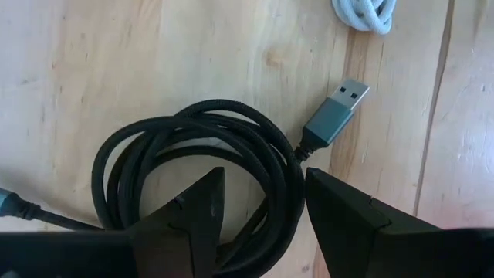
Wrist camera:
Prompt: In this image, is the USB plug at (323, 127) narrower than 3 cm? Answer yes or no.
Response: yes

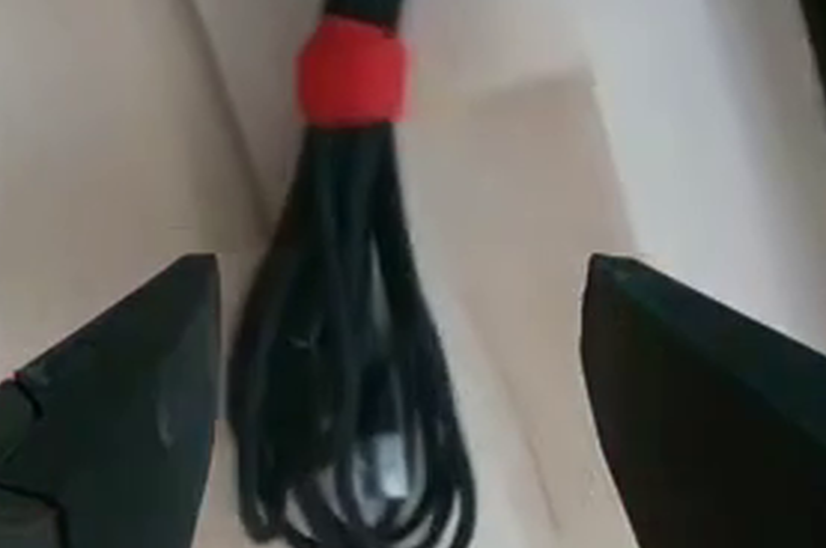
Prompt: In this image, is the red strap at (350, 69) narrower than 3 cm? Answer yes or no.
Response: yes

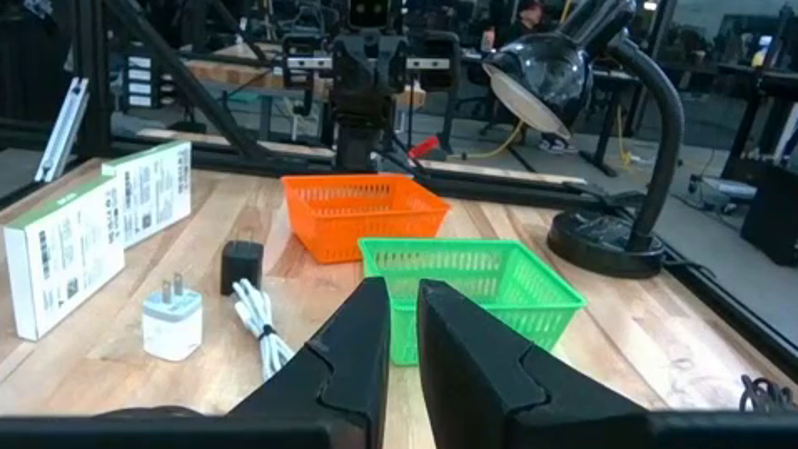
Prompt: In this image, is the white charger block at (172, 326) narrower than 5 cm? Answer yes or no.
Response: yes

